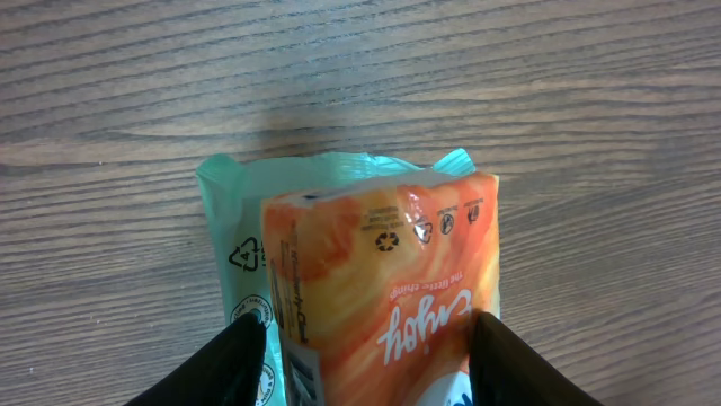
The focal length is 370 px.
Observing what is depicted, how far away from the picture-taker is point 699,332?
277mm

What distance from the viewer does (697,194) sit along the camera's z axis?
0.25 metres

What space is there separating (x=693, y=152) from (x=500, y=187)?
139 millimetres

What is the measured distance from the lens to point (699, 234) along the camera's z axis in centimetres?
25.6

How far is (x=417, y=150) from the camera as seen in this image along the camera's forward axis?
206 mm

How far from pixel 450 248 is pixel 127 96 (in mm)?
173

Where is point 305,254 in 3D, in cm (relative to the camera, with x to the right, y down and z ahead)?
(-1.1, 1.0, 7.2)

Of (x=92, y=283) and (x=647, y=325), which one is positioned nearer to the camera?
(x=92, y=283)

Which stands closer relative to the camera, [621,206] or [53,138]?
[53,138]

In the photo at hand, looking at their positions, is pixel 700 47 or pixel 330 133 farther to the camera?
pixel 700 47

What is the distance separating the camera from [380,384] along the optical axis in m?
0.08

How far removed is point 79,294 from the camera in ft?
0.63

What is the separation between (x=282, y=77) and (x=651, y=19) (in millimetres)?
218

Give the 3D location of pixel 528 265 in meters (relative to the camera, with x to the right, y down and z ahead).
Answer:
(0.109, 0.040, 0.236)

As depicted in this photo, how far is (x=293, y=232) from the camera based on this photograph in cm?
7.3

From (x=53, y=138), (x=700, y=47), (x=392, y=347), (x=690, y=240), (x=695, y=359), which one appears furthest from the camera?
(x=695, y=359)

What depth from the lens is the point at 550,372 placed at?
0.07 m

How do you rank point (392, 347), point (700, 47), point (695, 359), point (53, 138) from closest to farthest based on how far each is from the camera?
point (392, 347) → point (53, 138) → point (700, 47) → point (695, 359)

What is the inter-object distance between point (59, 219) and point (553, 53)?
279mm

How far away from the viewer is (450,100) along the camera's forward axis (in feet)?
0.67

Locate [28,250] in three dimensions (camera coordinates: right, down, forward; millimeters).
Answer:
(-167, 24, 182)

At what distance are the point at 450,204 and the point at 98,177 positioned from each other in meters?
0.18

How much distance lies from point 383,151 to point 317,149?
3.7cm
